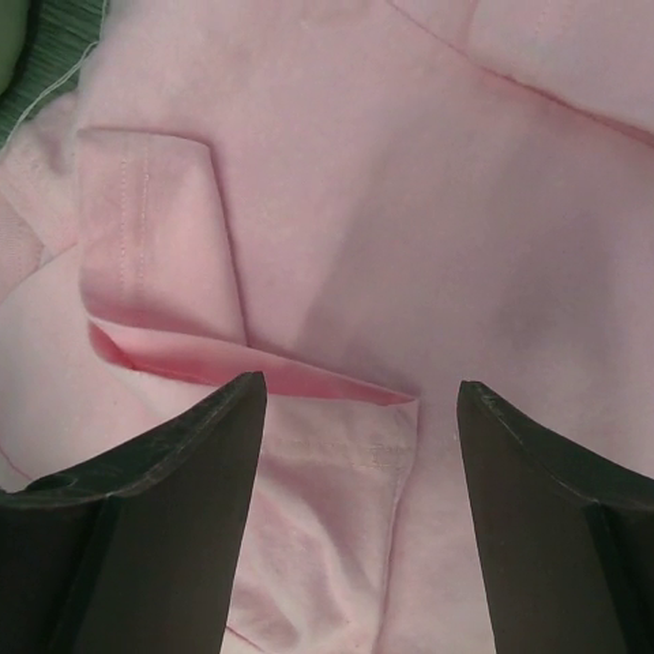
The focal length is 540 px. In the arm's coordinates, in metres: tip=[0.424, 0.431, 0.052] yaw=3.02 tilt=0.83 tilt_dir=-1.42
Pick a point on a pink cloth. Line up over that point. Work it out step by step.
Pink cloth: pixel (309, 191)
Going straight down, the gripper lands at: (382, 375)
Offset right in the image: about -0.023 m
Offset up in the image: about 0.060 m
Image right, in the arm's axes = (cos(yaw), sin(yaw)) = (cos(3.02), sin(3.02)) = (-0.993, 0.121)
Image up, in the arm's axes = (-sin(yaw), cos(yaw)) = (-0.121, -0.993)
Move = offset right * image right + offset up * image up = -0.023 * (-0.993, 0.121) + 0.060 * (-0.121, -0.993) = (0.016, -0.062) m
New position = tip + move = (0.424, 0.431) + (0.016, -0.062) = (0.440, 0.369) m
Distance to move = sqrt(0.016^2 + (-0.062)^2) = 0.064 m
Lined up already (within 0.02 m)? 0.064 >= 0.02, so no
